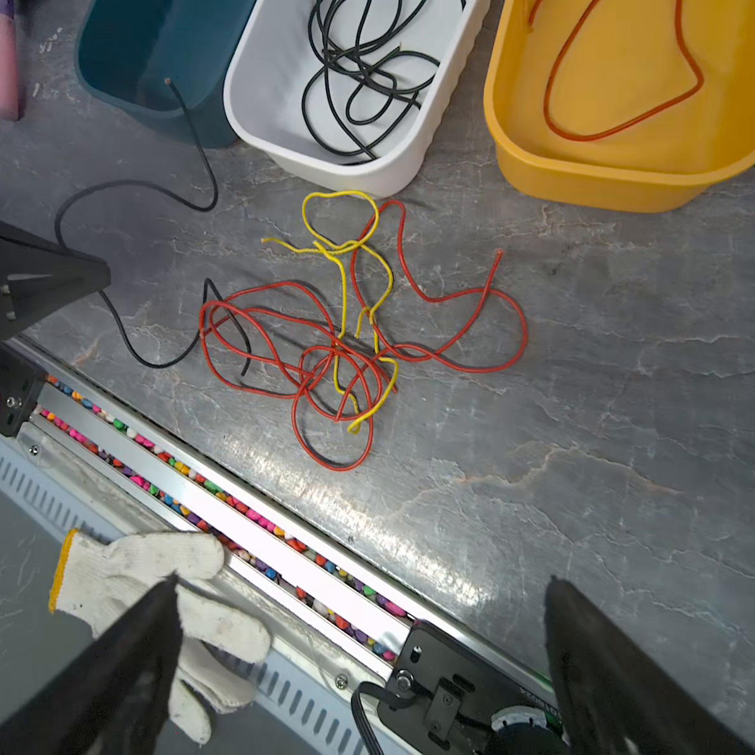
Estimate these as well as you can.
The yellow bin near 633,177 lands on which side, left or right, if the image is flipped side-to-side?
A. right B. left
B
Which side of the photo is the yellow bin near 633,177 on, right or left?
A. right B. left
A
